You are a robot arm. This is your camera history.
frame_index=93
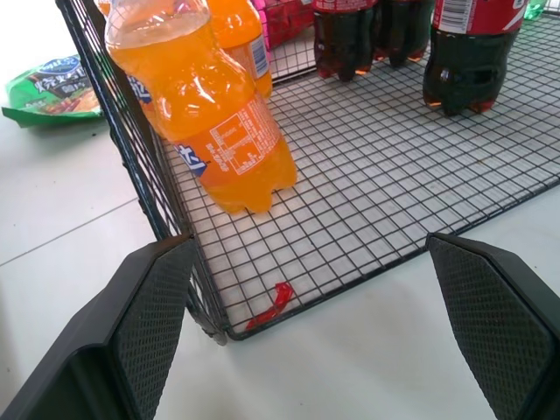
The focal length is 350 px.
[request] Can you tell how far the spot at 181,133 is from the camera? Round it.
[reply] 19 centimetres
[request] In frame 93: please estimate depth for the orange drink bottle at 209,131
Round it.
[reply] 19 centimetres
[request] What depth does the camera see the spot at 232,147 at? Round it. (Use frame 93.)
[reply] 20 centimetres
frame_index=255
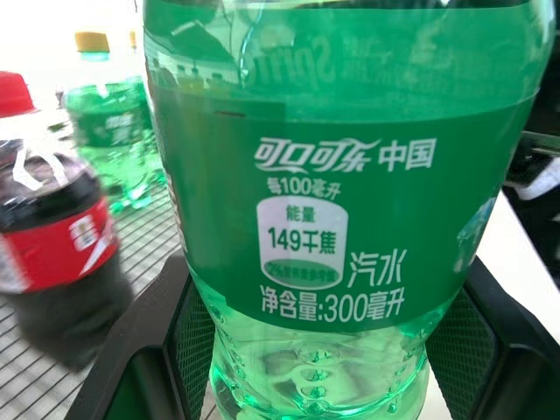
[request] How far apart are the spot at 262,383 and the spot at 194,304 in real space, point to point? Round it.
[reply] 2 centimetres
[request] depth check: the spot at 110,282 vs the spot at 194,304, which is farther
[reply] the spot at 110,282
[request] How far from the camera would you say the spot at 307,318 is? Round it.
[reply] 6 centimetres
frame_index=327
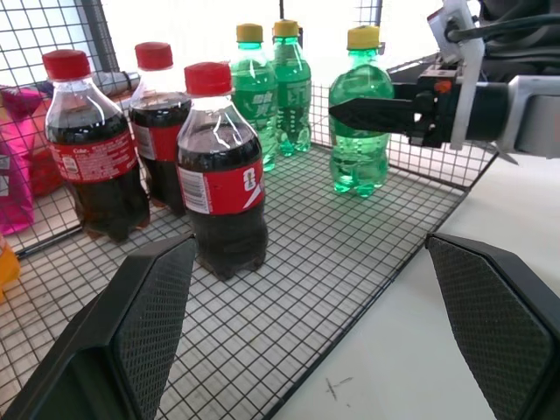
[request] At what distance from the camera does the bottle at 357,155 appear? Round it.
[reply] 34 centimetres
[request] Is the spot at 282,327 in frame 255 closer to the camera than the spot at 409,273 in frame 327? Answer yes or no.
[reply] yes
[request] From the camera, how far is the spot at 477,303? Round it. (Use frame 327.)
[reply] 8 centimetres
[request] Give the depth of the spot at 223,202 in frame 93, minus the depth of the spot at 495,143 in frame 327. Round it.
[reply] -4 centimetres
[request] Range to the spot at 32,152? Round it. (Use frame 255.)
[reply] 16 centimetres
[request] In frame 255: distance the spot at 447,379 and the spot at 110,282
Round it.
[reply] 18 centimetres
